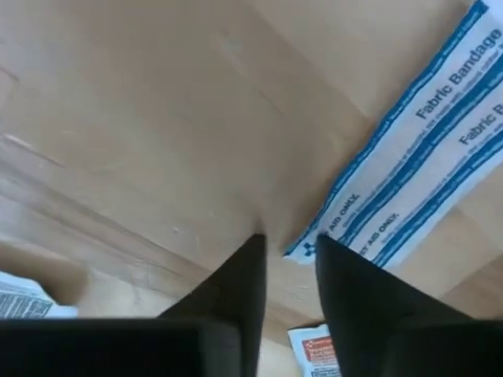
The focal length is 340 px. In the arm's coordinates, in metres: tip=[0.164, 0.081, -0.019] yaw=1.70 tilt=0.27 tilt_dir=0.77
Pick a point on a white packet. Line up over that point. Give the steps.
White packet: pixel (502, 76)
Where the gripper would land: (291, 247)
Gap right in the picture ≈ 0.044 m
Gap up in the picture ≈ 0.055 m
Picture right, in the arm's axes = (cos(yaw), sin(yaw)) = (cos(1.70), sin(1.70)) = (-0.129, 0.992)
Picture up, in the arm's axes = (-sin(yaw), cos(yaw)) = (-0.992, -0.129)
Move = gap right × picture right + gap up × picture up = 0.044 × (-0.129, 0.992) + 0.055 × (-0.992, -0.129) = (-0.060, 0.037) m
New position = tip + move = (0.164, 0.081) + (-0.060, 0.037) = (0.104, 0.118) m
Length of the move = √((-0.060)² + 0.037²) = 0.070 m
Lined up to begin with (within 0.02 m)? 0.070 ≥ 0.02, so no
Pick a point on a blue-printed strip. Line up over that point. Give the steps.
Blue-printed strip: pixel (376, 139)
Where the gripper would land: (291, 247)
Gap right in the picture ≈ 0.016 m
Gap up in the picture ≈ 0.040 m
Picture right, in the arm's axes = (cos(yaw), sin(yaw)) = (cos(1.70), sin(1.70)) = (-0.129, 0.992)
Picture up, in the arm's axes = (-sin(yaw), cos(yaw)) = (-0.992, -0.129)
Move = gap right × picture right + gap up × picture up = 0.016 × (-0.129, 0.992) + 0.040 × (-0.992, -0.129) = (-0.042, 0.011) m
New position = tip + move = (0.164, 0.081) + (-0.042, 0.011) = (0.122, 0.092) m
Length of the move = √((-0.042)² + 0.011²) = 0.043 m
Lined up to begin with (within 0.02 m)? 0.043 ≥ 0.02, so no
